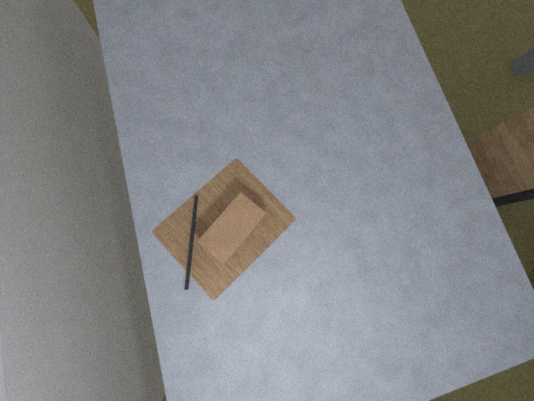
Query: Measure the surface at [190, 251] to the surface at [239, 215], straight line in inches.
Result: 7
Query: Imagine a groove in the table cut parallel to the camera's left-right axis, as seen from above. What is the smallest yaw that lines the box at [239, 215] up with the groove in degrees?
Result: 51
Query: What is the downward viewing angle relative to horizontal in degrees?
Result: 77
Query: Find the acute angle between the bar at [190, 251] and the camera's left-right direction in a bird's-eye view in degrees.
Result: 87
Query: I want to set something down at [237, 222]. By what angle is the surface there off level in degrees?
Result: 0
